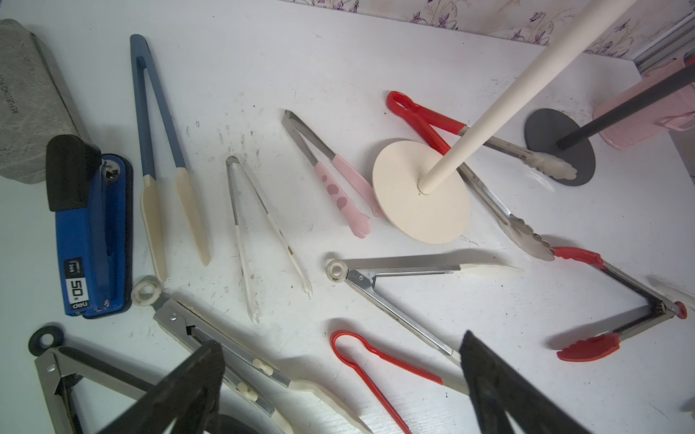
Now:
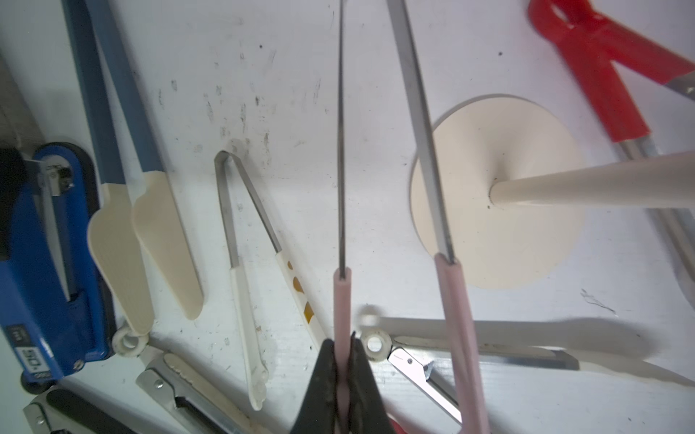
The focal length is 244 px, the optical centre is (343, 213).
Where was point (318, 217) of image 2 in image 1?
[292, 197]
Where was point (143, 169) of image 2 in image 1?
[176, 165]
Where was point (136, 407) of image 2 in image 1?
[140, 359]
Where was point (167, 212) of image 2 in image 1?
[188, 195]
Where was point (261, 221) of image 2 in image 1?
[254, 201]
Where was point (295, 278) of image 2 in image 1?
[280, 230]
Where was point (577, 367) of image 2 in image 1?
[459, 268]
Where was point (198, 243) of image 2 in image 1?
[208, 218]
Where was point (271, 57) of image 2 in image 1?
[260, 111]
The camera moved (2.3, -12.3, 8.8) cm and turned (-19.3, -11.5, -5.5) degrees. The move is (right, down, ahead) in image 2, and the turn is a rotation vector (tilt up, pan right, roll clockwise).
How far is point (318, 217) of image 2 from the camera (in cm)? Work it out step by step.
In image 1: (292, 197)
Lens distortion: small
Corrected for the turn = (292, 197) rotated by (19.3, 11.5, 5.5) degrees = (346, 107)
Shift in y = 107 - 217 = -110 px
Pixels from centre = 107 - 213 = -106 px
Depth = (focal length * move down - pixels from centre * move ahead) / shift = (244 * (-12.3) - (-106) * 8.8) / (-110) = (-3001.2 - (-932.8)) / (-110) = -2068.4 / (-110) = 18.8 cm
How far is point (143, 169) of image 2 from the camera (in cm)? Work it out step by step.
In image 1: (176, 165)
Lens distortion: small
Corrected for the turn = (176, 165) rotated by (19.3, 11.5, 5.5) degrees = (232, 66)
Shift in y = 66 - 169 = -103 px
Pixels from centre = 66 - 213 = -147 px
Depth = (focal length * move down - pixels from centre * move ahead) / shift = (244 * (-12.3) - (-147) * 8.8) / (-103) = (-3001.2 - (-1293.6)) / (-103) = -1707.6 / (-103) = 16.6 cm
